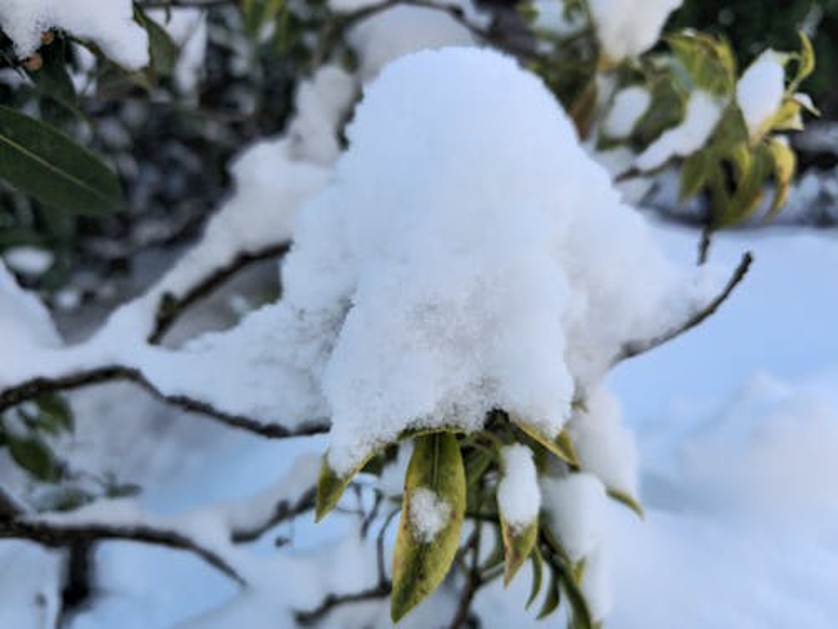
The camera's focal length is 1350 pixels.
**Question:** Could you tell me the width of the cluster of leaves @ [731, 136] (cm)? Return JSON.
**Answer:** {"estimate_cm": 12.2}

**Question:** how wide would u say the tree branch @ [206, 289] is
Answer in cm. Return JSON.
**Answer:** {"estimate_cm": 1.0}

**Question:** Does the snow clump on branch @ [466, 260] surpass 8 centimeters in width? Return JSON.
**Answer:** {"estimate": true}

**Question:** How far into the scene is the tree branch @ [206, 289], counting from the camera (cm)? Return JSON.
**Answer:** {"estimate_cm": 83.4}

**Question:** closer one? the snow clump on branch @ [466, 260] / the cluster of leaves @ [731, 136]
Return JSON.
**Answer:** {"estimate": "snow clump on branch"}

